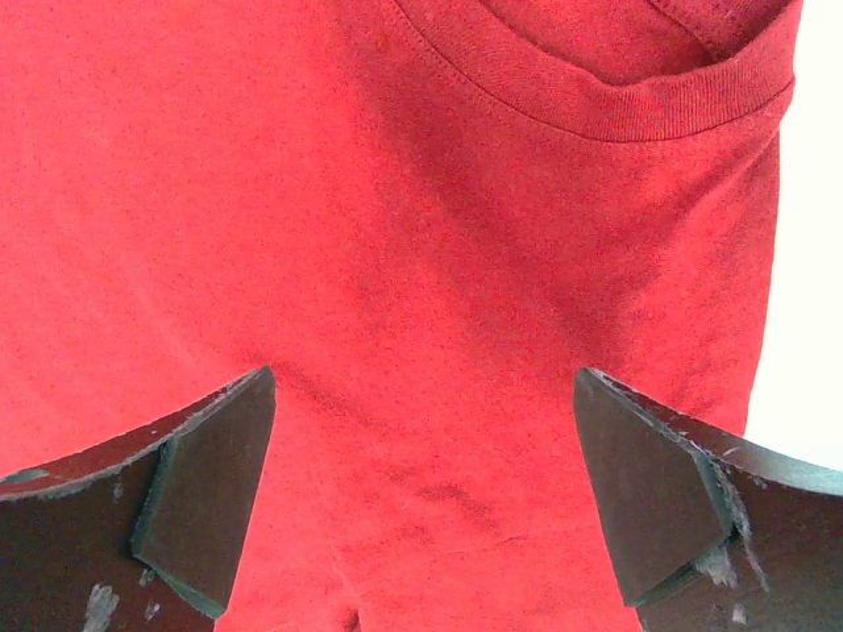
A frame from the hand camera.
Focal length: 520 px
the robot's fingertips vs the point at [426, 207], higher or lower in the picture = lower
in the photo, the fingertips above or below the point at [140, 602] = above
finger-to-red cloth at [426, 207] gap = 6.5cm
